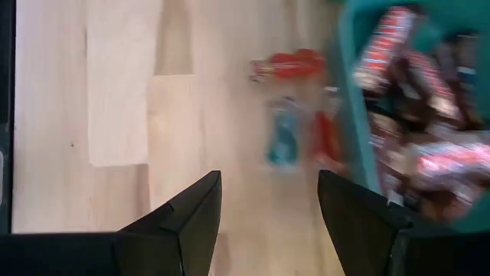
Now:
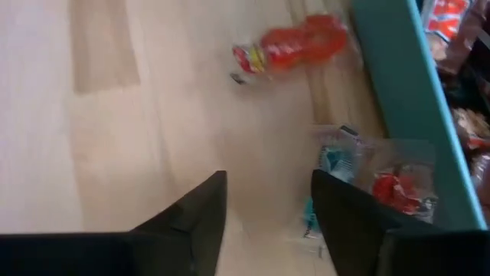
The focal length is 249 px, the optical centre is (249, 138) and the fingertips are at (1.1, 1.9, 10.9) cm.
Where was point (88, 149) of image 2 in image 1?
[157, 109]
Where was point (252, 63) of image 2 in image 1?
[263, 71]
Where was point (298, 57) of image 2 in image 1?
[291, 72]
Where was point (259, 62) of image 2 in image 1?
[268, 71]
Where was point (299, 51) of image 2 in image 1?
[292, 69]
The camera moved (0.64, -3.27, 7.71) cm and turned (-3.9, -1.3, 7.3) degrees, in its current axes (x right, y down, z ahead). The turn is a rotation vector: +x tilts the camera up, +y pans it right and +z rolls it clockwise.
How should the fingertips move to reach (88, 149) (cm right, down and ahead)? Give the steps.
In image 1: (157, 109)
Lens distortion: small
Without the rotation = (157, 109) rotated by (3.9, 1.3, -7.3) degrees = (159, 104)
Shift in x = 159 - 88 = 71 px
Pixels from centre = 159 - 249 = -90 px
Depth = (focal length · move right - pixels from centre · move ahead) / shift = (249 · 0.64 - (-90) · 7.71) / 71 = (159.36 - (-693.9)) / 71 = 853.26 / 71 = 12.0 cm
Right of the camera = (x - centre x) · depth / focal length = (88 - 249) · 12.0 / 249 = -7.8 cm
Down from the camera = (y - centre y) · depth / focal length = (149 - 138) · 12.0 / 249 = 0.5 cm
From the fingertips = (right, down, depth) - fingertips = (-7.8, 0.5, 12.0) - (1.1, 1.9, 10.9) = (-8.9, -1.4, 1.1) cm
Is that point where the fingertips would close? no
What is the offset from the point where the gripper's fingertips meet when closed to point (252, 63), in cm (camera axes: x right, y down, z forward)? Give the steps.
In image 1: (263, 71)
Lens distortion: small
Without the rotation = (263, 71) rotated by (3.9, 1.3, -7.3) degrees = (259, 51)
Shift in y = 51 - 63 = -12 px
Pixels from centre = 51 - 138 = -87 px
Depth = (focal length · move down - pixels from centre · move ahead) / shift = (249 · (-3.27) - (-87) · 7.71) / (-12) = (-814.23 - (-670.77)) / (-12) = -143.46 / (-12) = 12.0 cm
Right of the camera = (x - centre x) · depth / focal length = (252 - 249) · 12.0 / 249 = 0.1 cm
Down from the camera = (y - centre y) · depth / focal length = (63 - 138) · 12.0 / 249 = -3.6 cm
From the fingertips = (right, down, depth) - fingertips = (0.1, -3.6, 12.0) - (1.1, 1.9, 10.9) = (-1.0, -5.5, 1.1) cm
Is that point where the fingertips would close? no
